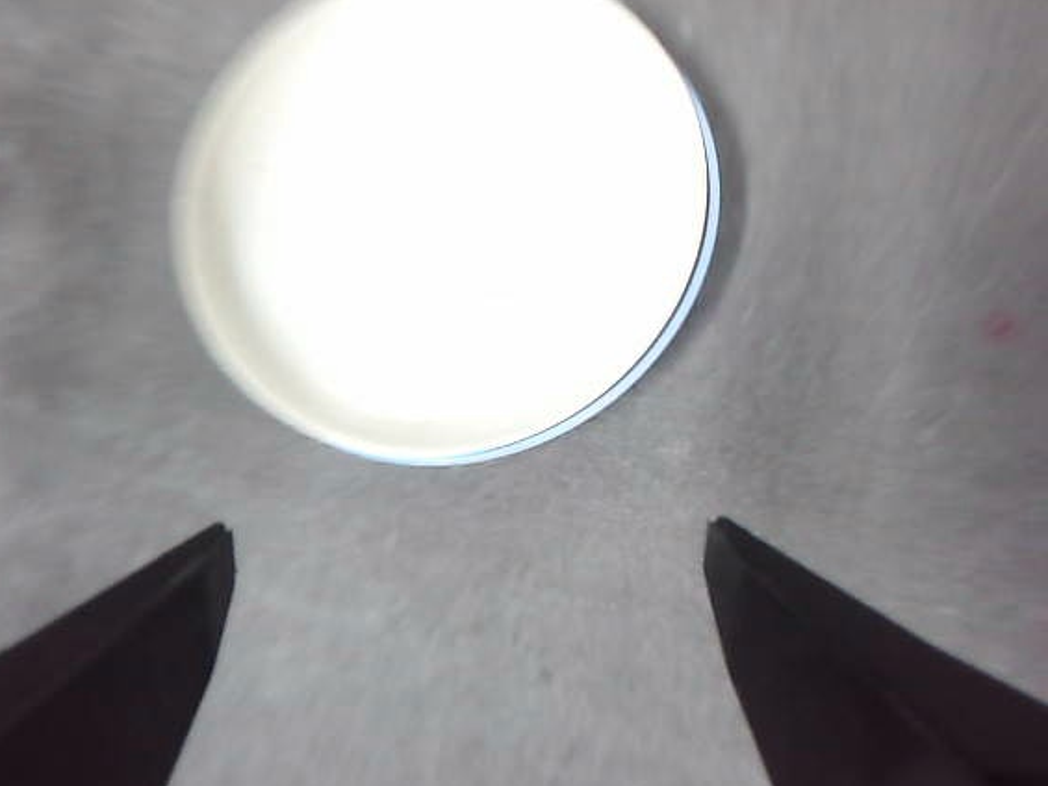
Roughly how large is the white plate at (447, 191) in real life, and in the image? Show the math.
Physical span ≈ 20.9 cm
Opposite edges: (254, 398), (635, 18)
Span in pixels = sqrt((635 - 254)^2 + (398 - 18)^2) = 538 px
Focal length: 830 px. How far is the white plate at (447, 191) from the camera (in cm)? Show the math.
Depth = focal length * physical span / span in pixels = 830 * 20.9 / 538 = 32.2 cm
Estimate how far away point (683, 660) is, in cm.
27.9
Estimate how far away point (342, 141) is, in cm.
36.6
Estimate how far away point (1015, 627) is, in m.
0.26
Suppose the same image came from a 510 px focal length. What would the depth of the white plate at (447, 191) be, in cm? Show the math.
Depth = focal length * physical span / span in pixels = 510 * 20.9 / 538 = 19.8 cm
